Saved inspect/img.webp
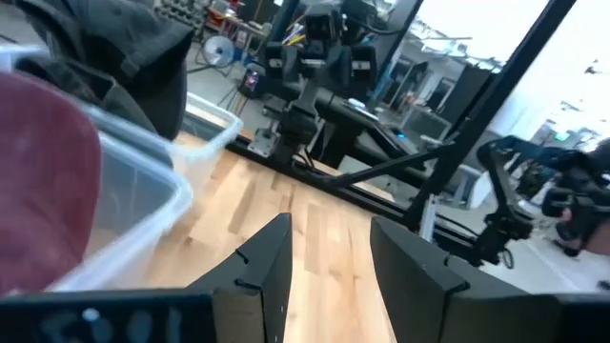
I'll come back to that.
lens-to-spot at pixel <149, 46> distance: 0.433 m
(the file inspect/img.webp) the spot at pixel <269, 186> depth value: 0.700 m
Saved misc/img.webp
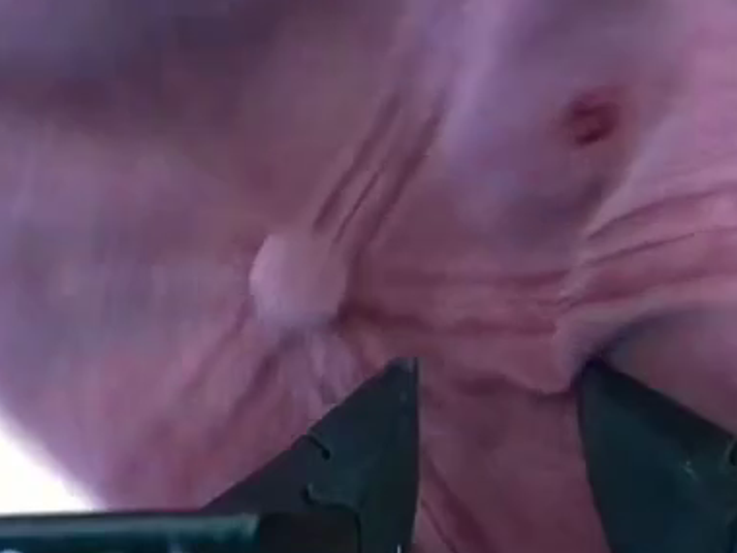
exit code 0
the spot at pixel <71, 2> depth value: 0.146 m
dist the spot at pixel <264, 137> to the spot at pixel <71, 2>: 0.050 m
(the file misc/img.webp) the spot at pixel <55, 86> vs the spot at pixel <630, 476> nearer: The spot at pixel <630, 476>
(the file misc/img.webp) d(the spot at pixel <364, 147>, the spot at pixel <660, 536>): 0.100 m
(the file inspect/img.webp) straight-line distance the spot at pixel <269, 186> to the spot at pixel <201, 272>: 0.316 m
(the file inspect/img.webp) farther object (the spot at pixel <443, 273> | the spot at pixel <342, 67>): The spot at pixel <342, 67>
